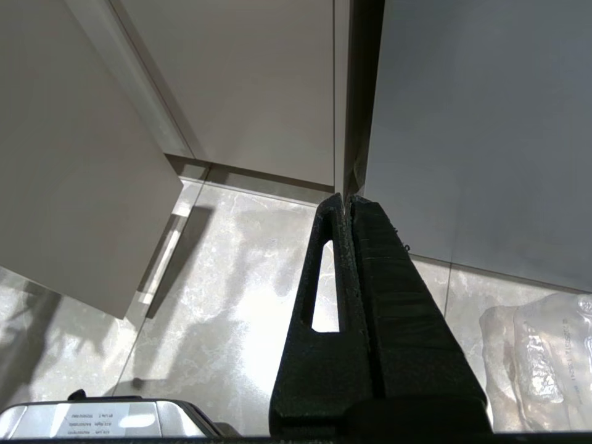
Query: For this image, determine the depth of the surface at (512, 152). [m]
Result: 0.447 m.
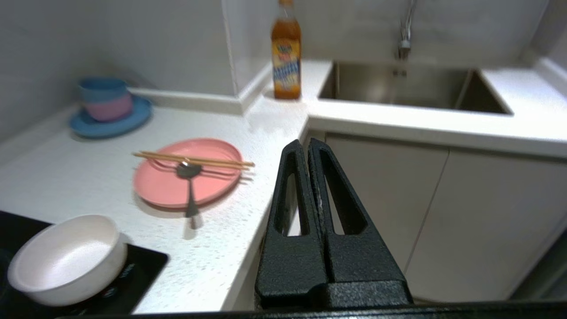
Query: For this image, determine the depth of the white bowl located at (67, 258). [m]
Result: 0.374 m.
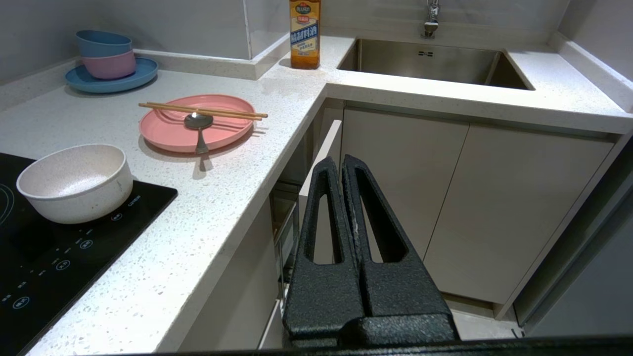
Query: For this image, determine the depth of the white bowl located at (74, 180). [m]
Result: 0.407 m.
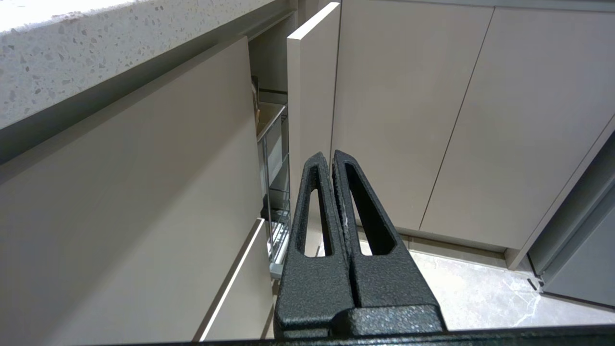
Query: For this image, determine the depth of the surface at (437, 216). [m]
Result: 0.988 m.
